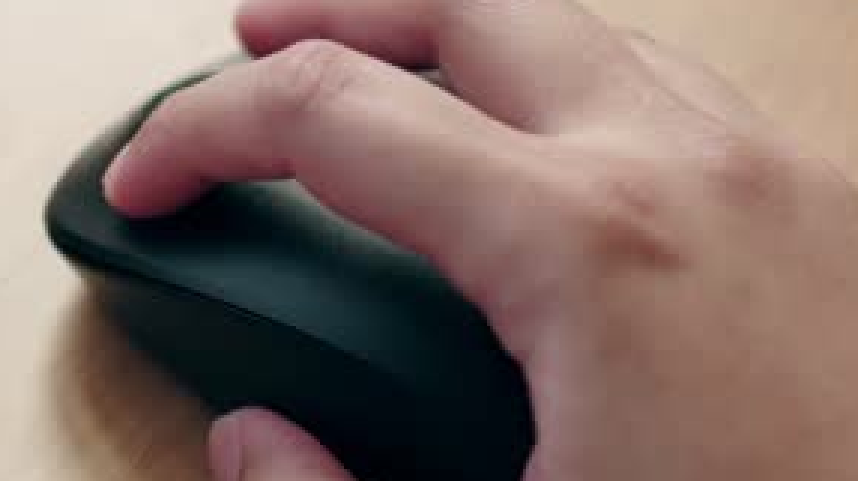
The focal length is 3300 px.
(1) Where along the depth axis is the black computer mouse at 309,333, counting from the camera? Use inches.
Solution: In this image, the depth of the black computer mouse at 309,333 is roughly 19.0 in.
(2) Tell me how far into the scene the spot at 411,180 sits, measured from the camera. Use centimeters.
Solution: The depth of the spot at 411,180 is 47.7 cm.
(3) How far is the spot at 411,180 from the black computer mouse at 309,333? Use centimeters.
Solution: The Euclidean distance from the spot at 411,180 to the black computer mouse at 309,333 measures 2.7 cm.
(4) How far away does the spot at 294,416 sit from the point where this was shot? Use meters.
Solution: From the viewpoint of this photo, the spot at 294,416 is 0.494 m away.
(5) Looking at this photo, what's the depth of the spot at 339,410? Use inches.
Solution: Relative to the camera, the spot at 339,410 sits at a depth of 19.1 in.
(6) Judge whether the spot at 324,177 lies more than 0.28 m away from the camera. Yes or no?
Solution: yes
